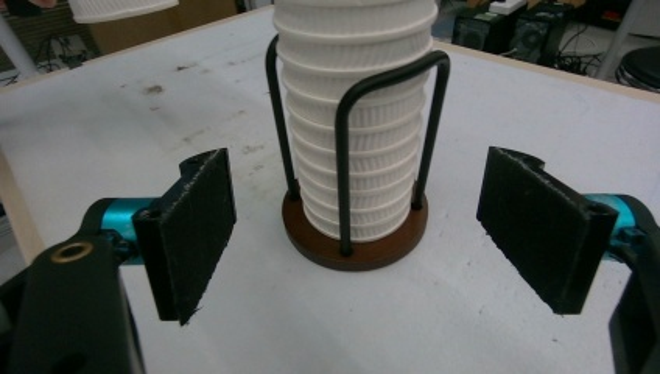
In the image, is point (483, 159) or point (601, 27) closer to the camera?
point (483, 159)

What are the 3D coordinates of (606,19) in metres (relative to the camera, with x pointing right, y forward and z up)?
(1.900, 2.314, 1.147)

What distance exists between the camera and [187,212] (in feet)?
0.26

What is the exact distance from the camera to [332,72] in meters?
0.15

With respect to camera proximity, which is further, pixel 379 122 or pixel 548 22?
pixel 548 22

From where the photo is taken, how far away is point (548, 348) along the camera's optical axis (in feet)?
0.59

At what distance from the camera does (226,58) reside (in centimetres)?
50.6

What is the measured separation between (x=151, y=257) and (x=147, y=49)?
0.60m

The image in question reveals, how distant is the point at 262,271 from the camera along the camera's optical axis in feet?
0.73

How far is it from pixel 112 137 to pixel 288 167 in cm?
24.0

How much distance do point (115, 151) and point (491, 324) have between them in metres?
0.36

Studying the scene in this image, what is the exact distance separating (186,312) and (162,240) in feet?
0.06

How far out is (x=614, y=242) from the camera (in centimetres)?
7.6

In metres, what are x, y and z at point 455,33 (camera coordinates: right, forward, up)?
(0.572, 1.538, 0.698)

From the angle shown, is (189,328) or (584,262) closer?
(584,262)

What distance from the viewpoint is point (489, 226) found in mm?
107

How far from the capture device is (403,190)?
209 millimetres
